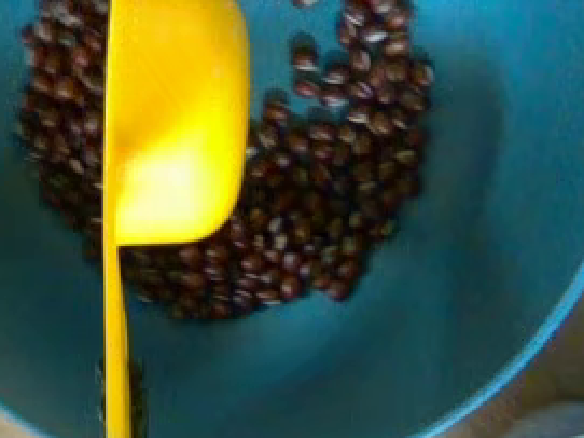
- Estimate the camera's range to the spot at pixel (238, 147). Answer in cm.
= 14
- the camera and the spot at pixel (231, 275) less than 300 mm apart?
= yes
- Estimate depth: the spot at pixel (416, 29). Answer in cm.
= 20
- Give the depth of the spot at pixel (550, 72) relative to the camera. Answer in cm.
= 17
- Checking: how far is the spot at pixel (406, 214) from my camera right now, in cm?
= 20
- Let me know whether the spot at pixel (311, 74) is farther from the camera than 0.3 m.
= no
